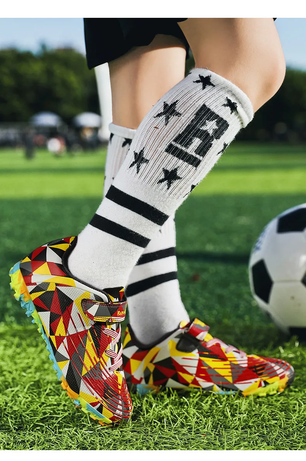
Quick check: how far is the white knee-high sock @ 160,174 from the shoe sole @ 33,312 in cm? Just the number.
22

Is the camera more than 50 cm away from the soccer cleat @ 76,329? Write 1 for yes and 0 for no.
1

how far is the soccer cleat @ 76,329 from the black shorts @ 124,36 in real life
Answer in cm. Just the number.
35

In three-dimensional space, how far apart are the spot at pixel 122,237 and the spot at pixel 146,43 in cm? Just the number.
27

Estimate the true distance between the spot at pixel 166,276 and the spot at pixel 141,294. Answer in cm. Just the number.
4

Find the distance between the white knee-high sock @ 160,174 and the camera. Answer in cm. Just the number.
80

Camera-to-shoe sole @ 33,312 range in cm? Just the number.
86

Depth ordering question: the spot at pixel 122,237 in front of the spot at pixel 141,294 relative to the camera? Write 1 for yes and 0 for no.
1

